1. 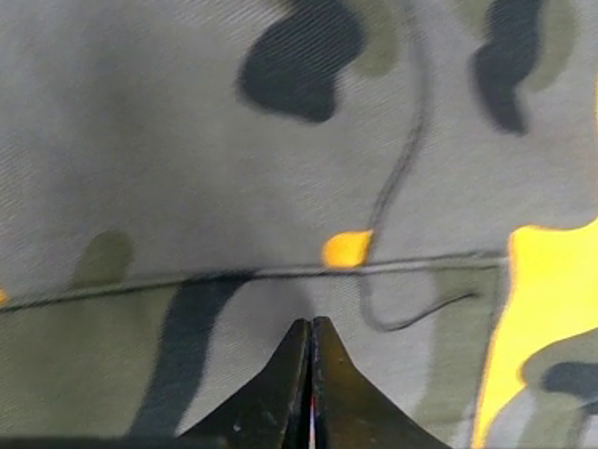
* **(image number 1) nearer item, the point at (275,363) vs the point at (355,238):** The point at (275,363)
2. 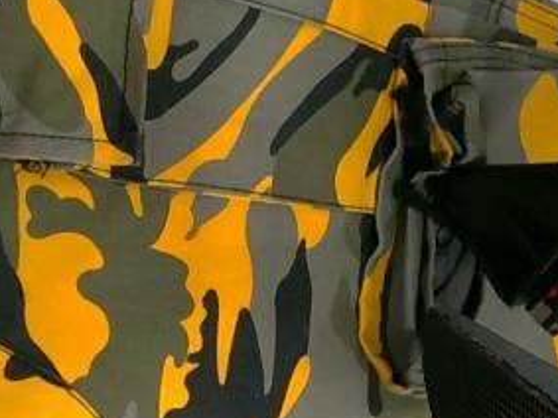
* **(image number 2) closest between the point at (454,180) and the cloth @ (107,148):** The cloth @ (107,148)
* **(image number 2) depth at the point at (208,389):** 30.5 cm
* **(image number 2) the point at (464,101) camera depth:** 37.3 cm
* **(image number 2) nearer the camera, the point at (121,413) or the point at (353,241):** The point at (121,413)
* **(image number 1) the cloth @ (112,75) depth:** 14.7 cm
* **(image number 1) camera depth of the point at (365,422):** 8.4 cm
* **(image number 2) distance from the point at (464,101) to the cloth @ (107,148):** 18.5 cm
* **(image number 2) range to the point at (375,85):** 35.1 cm
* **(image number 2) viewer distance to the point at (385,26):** 34.8 cm
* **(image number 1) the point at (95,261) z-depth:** 15.8 cm
